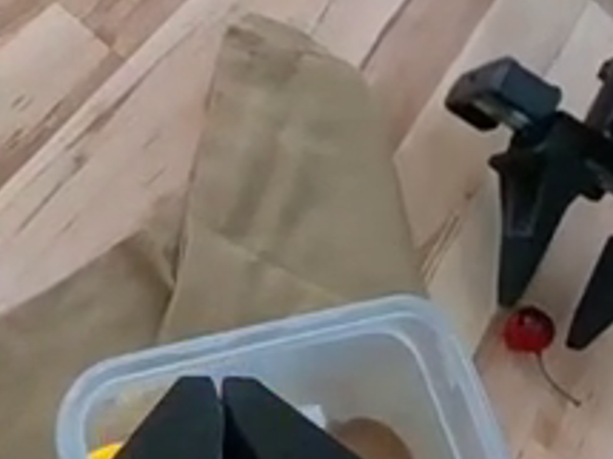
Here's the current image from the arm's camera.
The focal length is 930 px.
point [611, 334] camera distance = 54 cm
point [420, 240] camera distance = 49 cm
point [403, 203] camera distance = 48 cm
